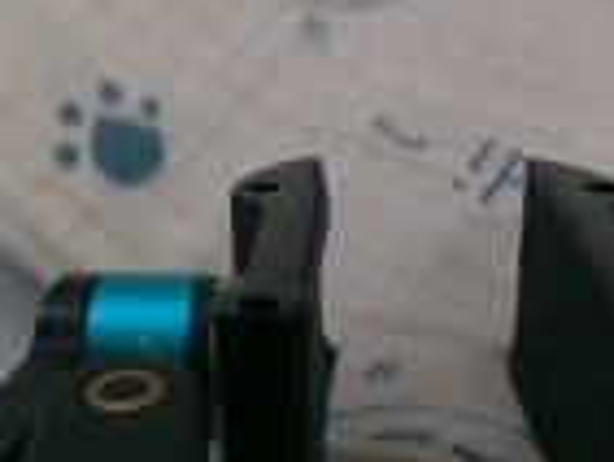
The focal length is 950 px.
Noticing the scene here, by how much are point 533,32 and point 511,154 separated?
0.02 metres

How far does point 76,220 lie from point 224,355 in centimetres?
4.0

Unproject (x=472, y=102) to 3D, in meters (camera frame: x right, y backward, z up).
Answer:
(0.025, -0.140, 0.019)

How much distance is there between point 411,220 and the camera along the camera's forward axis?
0.397 feet

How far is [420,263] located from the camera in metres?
0.11

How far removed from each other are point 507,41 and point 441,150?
24 millimetres

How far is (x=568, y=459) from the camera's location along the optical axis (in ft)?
0.28

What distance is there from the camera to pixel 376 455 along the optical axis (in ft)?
0.31

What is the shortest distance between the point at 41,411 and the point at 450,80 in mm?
91

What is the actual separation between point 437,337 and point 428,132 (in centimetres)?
4.3

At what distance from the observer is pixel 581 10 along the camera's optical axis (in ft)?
0.49

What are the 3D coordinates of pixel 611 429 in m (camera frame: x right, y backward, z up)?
(0.024, -0.075, -0.016)

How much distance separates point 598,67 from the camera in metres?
0.14

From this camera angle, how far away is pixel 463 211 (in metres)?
0.12

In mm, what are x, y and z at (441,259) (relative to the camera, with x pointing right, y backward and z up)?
(17, -116, -3)

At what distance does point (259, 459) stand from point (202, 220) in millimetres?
41

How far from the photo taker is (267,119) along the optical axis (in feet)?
0.44

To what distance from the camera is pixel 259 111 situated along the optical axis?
0.14 metres
